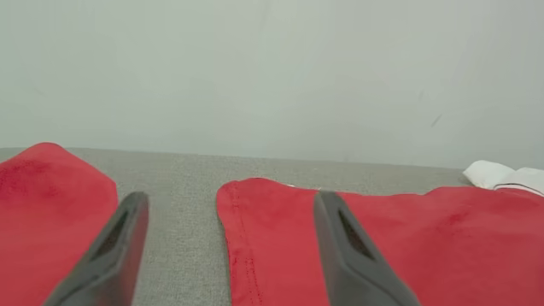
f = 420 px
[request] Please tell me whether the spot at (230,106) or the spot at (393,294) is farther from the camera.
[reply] the spot at (230,106)
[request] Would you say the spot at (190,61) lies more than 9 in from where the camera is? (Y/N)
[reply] Y
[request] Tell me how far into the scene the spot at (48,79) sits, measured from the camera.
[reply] 20.8 in
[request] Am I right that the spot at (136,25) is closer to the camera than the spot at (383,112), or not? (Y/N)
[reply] Y
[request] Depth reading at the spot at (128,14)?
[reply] 20.1 in
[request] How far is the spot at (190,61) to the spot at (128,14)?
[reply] 3.8 in
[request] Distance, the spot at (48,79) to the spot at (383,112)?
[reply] 18.0 in
